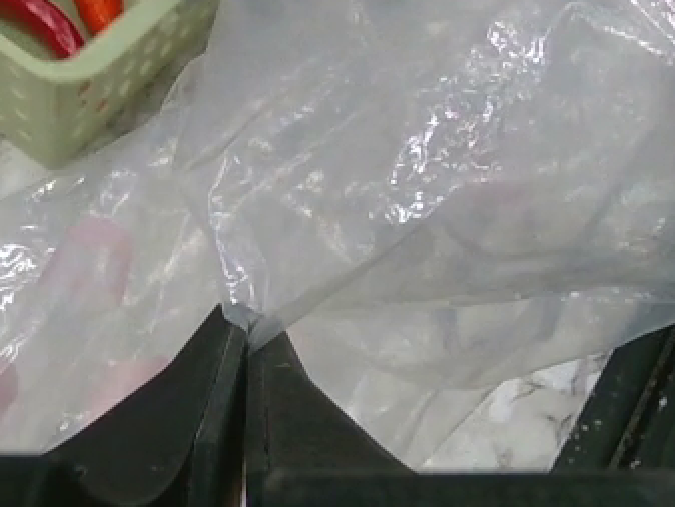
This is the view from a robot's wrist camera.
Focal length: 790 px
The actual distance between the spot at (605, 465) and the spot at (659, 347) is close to seven centimetres.
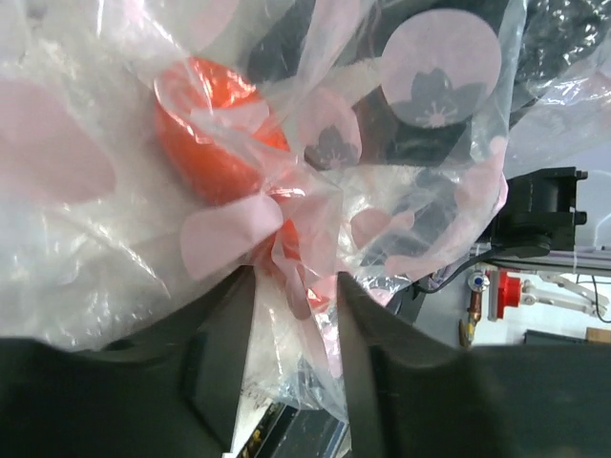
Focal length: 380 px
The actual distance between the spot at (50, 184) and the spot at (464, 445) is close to eleven centimetres.
